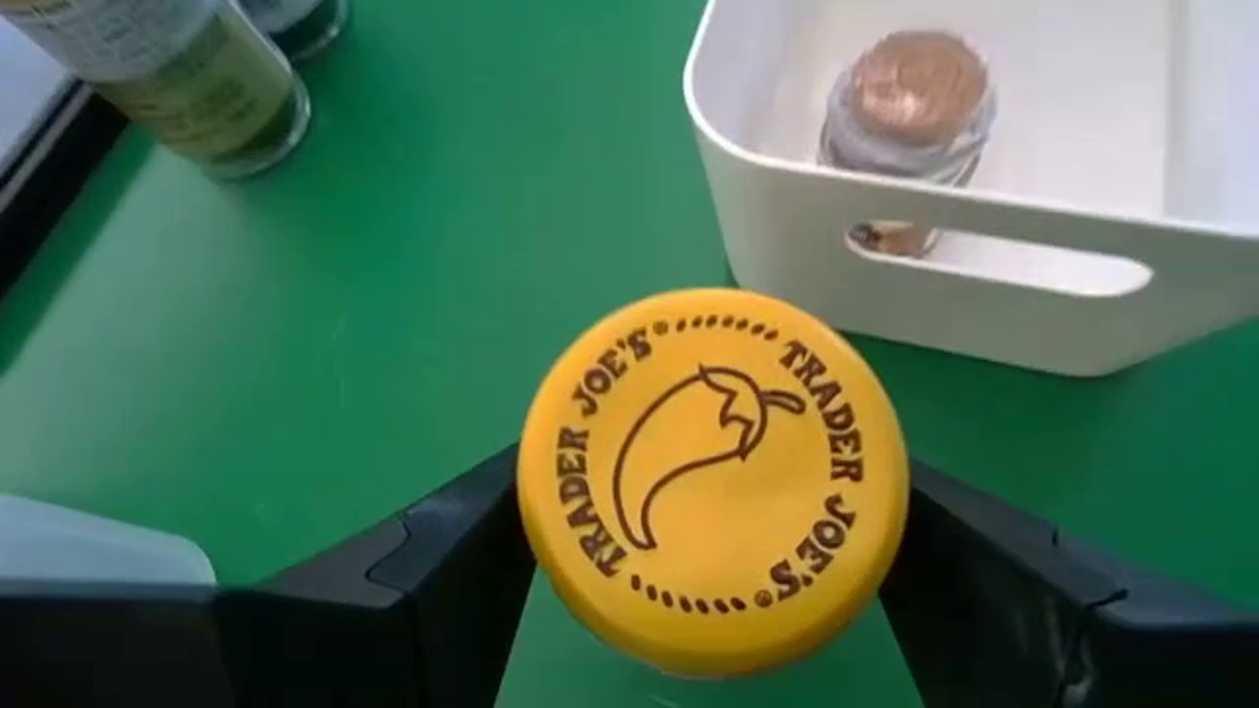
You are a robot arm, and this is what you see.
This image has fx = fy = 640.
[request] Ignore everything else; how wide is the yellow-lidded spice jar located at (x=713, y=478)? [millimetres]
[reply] I'd estimate 46 mm.
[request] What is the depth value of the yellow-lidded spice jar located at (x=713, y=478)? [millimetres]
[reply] 74 mm or so.
